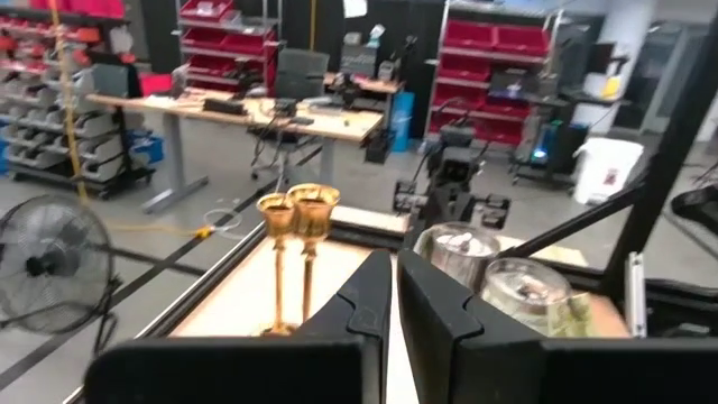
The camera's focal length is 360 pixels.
Check the distance from my fingertips to the brass candle stick holder near (315, 198).
a: 0.126 m b: 0.088 m c: 0.180 m
a: 0.126 m
